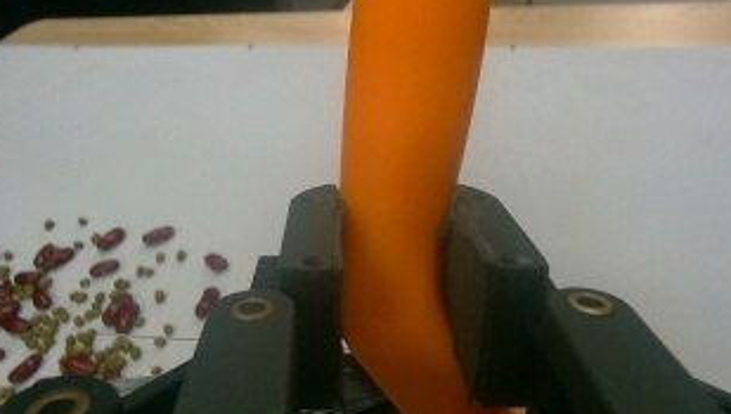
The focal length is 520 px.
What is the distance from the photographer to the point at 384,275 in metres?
0.089

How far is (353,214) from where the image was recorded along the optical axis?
0.089 meters

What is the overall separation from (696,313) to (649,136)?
10.5 centimetres

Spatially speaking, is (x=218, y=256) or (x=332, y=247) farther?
(x=218, y=256)

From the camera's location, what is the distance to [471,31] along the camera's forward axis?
0.283ft

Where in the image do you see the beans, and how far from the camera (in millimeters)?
(39, 299), 244 millimeters

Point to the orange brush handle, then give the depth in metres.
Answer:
[419, 128], 0.084 metres

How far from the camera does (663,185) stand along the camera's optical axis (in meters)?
0.231

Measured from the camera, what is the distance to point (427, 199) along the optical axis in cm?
8.7

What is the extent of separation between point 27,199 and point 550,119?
1.032ft

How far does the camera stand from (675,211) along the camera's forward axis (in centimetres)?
21.9

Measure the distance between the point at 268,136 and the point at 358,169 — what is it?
0.241 meters

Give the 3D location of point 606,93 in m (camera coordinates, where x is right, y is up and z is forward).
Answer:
(0.132, 0.062, 0.289)

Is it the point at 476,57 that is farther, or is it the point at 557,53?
the point at 557,53

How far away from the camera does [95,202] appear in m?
0.300

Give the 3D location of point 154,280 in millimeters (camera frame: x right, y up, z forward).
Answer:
(-102, -35, 244)

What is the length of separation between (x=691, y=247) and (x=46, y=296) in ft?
0.948

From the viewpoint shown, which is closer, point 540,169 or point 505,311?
point 505,311

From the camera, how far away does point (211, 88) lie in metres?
0.378
